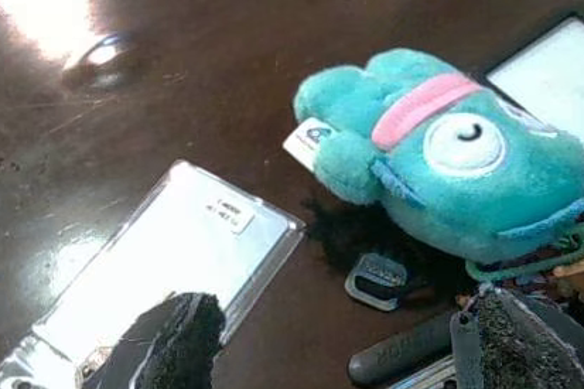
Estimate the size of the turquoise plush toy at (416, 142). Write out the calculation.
True span: about 10.4 cm
Edges: (303, 82), (572, 225)
Apparent span = sqrt((572 - 303)^2 + (225 - 82)^2) = 305 px
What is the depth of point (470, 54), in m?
0.259
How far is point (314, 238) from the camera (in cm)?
22.0
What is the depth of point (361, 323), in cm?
20.0
